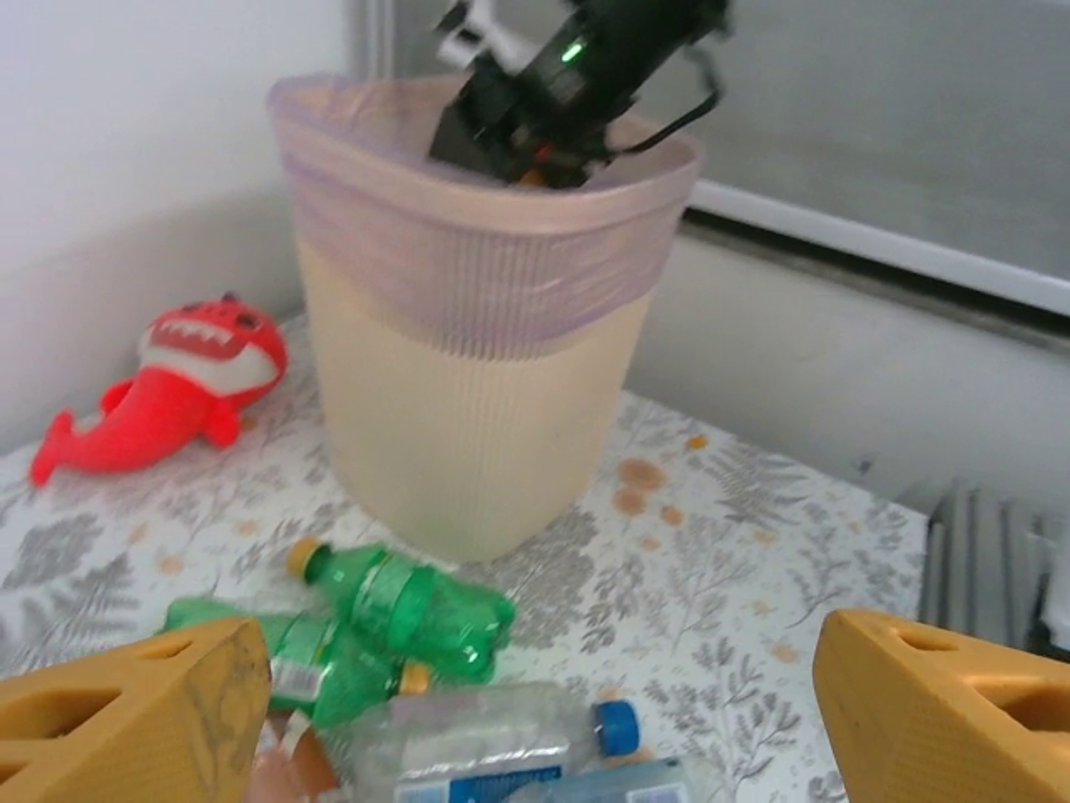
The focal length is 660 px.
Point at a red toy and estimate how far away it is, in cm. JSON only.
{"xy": [213, 355], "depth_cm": 56.5}
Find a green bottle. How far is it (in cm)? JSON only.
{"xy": [328, 676], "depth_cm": 37.4}
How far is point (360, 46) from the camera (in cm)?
77.3
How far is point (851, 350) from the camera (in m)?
0.73
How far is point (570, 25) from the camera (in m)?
0.36
